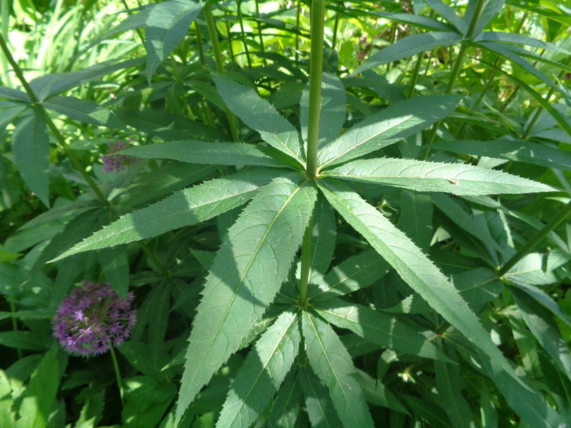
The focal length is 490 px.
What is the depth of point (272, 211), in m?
0.251
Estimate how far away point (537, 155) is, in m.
0.360
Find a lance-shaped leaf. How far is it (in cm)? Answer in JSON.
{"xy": [435, 176], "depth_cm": 25.6}
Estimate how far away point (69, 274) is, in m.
0.461
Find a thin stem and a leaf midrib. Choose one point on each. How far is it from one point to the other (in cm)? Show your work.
Thin stem: at (219, 65), depth ≈ 38.7 cm
Leaf midrib: at (241, 281), depth ≈ 23.2 cm
Offset across the image ≈ 15.3 cm
Depth offset = 38.7 - 23.2 = 15.5 cm
Distance = √(offset across the image² + depth offset²) = √(15.3² + 15.5²) = 21.8 cm
